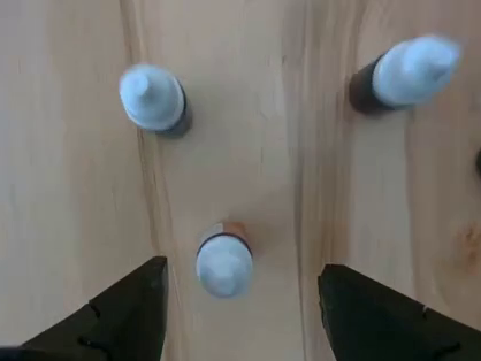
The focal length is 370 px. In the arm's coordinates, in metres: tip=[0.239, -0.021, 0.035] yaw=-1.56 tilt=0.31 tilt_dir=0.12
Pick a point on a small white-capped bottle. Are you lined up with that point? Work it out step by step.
Small white-capped bottle: pixel (409, 74)
Going straight down, the gripper lands at: (248, 275)
Gap right in the picture ≈ 0.043 m
Gap up in the picture ≈ 0.056 m
Picture right, in the arm's axes = (cos(yaw), sin(yaw)) = (cos(-1.56), sin(-1.56)) = (0.011, -1.000)
Picture up, in the arm's axes = (-sin(yaw), cos(yaw)) = (1.000, 0.011)
Move = gap right × picture right + gap up × picture up = 0.043 × (0.011, -1.000) + 0.056 × (1.000, 0.011) = (0.056, -0.042) m
Goal = tip + move = (0.239, -0.021) + (0.056, -0.042) = (0.295, -0.063) m
Distance to move = √(0.056² + (-0.042)²) = 0.070 m
Lined up (within 0.02 m)? 0.070 ≥ 0.02, so no
